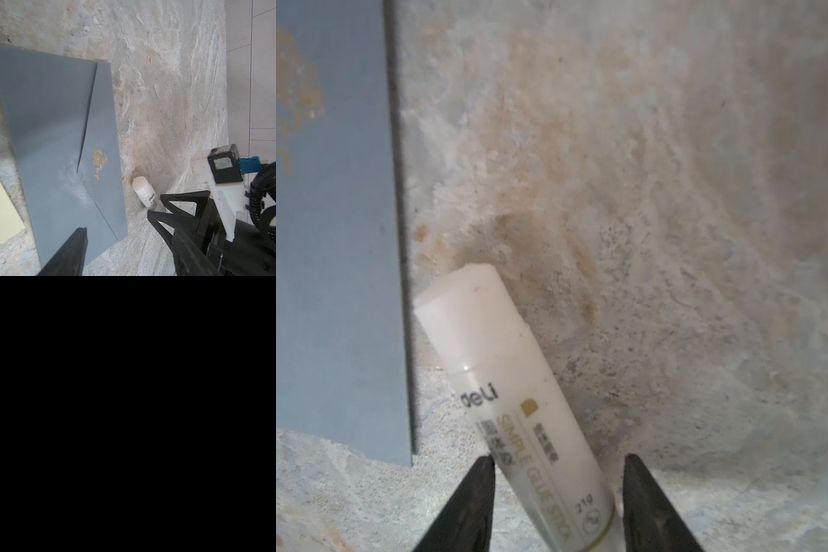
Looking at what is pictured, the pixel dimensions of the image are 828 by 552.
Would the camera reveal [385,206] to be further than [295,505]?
No

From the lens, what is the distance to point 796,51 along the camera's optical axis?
70 millimetres

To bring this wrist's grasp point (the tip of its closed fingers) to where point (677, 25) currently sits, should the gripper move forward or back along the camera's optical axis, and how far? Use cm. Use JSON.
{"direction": "back", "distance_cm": 1.8}

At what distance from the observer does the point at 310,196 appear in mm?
96

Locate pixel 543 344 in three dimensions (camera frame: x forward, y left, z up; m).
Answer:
(0.095, 0.003, -0.020)

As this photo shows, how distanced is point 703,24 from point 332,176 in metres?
0.103

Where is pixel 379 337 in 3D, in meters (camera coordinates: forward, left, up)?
(0.102, 0.058, -0.019)

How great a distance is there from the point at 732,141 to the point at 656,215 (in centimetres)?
2.3

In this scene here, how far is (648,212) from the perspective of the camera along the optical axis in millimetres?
82

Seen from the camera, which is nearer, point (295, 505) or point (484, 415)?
point (484, 415)

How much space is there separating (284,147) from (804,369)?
0.522 ft

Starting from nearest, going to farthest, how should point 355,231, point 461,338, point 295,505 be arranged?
point 461,338, point 355,231, point 295,505

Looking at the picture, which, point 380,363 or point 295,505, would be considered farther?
point 295,505

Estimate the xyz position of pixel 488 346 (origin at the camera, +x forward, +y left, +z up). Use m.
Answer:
(0.074, 0.016, -0.016)

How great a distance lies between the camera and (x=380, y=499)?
0.124 metres

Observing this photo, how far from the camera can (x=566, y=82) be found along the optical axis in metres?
0.080

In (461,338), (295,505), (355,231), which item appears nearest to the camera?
(461,338)

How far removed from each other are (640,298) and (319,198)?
0.100 meters

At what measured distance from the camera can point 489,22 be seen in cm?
8.0

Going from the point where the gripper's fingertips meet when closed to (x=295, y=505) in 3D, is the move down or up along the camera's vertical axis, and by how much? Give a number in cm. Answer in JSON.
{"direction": "down", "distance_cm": 4.2}

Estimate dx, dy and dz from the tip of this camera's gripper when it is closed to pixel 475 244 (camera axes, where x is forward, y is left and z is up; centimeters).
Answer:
(0.2, 2.2, 6.5)

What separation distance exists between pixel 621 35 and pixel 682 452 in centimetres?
10.8

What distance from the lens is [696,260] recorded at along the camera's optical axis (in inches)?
3.24

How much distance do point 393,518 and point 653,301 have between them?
137 millimetres

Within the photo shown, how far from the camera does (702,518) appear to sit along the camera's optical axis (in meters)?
0.097

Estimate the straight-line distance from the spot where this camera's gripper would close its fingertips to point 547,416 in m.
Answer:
0.026

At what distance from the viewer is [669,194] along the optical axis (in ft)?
0.263
